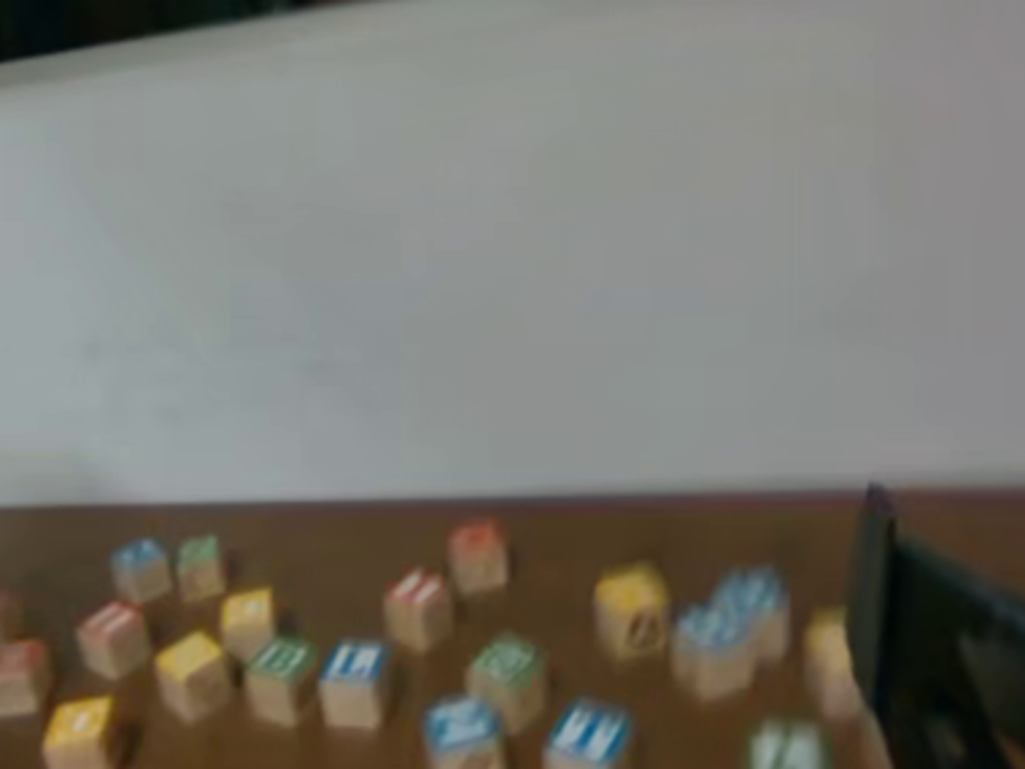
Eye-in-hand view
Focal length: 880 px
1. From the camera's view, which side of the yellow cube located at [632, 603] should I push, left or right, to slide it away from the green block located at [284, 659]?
left
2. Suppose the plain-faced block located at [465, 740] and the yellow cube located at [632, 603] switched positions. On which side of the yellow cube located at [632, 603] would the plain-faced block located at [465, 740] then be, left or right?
right
